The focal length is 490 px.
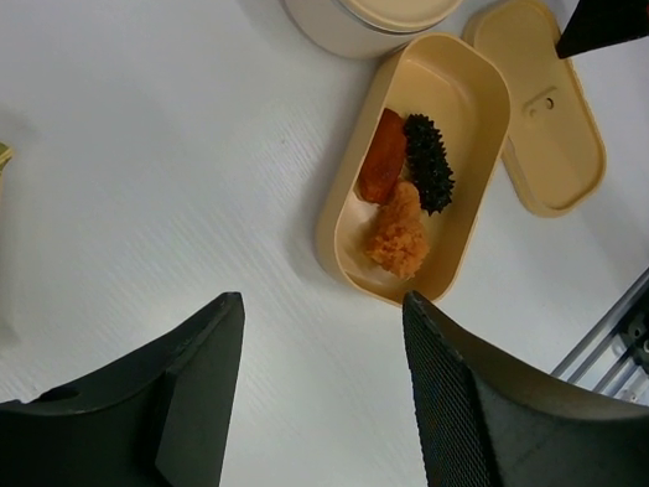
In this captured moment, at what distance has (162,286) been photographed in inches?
12.30

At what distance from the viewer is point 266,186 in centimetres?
33.5

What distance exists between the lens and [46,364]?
0.947ft

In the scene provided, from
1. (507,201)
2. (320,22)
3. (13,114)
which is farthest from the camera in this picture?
(507,201)

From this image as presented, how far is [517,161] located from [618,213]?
14.4 centimetres

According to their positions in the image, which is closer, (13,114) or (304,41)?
(13,114)

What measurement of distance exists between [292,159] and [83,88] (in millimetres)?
139

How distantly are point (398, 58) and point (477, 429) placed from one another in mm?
302

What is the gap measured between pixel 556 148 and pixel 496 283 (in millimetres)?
131

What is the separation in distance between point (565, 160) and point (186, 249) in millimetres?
334

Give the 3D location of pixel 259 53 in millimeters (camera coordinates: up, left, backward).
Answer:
(130, 45, -329)

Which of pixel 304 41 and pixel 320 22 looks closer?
pixel 320 22

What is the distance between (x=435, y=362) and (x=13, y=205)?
0.900 feet

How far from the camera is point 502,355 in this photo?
0.310ft

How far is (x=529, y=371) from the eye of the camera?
8.7 centimetres

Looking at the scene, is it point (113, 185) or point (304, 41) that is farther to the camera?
point (304, 41)

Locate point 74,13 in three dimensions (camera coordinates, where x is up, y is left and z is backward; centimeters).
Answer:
(13.9, 15.1, -28.6)

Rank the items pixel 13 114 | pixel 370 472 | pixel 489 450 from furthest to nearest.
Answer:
pixel 370 472
pixel 13 114
pixel 489 450

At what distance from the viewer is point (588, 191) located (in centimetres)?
43.5

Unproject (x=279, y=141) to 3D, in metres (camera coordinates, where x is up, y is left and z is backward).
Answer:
(0.071, 0.032, -0.337)

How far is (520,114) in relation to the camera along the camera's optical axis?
406mm

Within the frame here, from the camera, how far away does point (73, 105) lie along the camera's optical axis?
0.29m

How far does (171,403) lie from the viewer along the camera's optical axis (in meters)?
0.08
